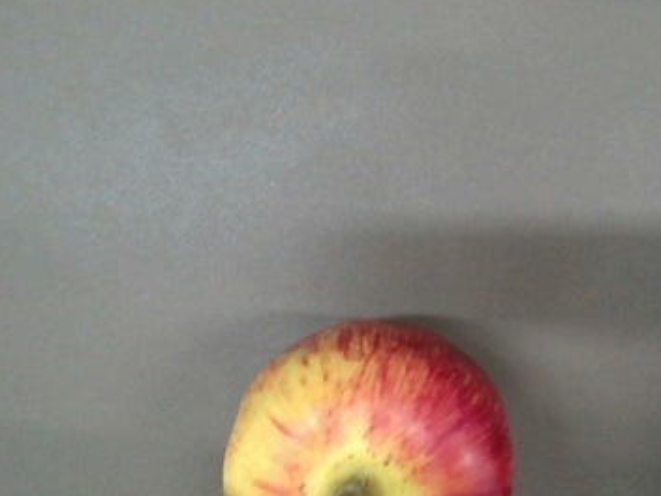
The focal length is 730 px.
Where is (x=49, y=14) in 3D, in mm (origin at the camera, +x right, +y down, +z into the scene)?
(-85, -71, 237)

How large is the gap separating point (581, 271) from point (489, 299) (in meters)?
0.029

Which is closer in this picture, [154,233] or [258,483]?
[258,483]

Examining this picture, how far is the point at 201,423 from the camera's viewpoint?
23.4 cm

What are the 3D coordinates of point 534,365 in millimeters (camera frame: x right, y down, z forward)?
(62, 36, 214)

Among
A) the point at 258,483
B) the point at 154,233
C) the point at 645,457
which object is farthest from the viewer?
the point at 154,233

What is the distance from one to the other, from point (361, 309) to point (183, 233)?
6.0cm

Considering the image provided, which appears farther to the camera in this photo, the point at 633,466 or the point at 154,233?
the point at 154,233

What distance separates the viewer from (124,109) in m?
0.234

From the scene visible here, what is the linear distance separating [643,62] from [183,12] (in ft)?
0.452

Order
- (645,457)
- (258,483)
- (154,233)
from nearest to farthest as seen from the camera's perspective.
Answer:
(258,483) < (645,457) < (154,233)

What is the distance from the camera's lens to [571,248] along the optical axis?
0.211 metres

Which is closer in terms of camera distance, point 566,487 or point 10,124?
point 566,487

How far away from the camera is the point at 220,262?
0.230 meters

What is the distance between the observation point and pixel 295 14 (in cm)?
22.3

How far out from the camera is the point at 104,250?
0.237 meters

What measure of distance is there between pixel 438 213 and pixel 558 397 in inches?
2.63

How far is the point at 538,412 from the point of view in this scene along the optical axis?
0.704 ft

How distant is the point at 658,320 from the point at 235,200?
0.436 ft

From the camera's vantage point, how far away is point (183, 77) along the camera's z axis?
0.230 m

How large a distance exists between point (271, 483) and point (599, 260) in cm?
11.6

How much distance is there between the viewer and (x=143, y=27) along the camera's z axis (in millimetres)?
232

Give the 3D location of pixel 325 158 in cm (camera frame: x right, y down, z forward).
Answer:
(-0.1, -2.7, 22.3)
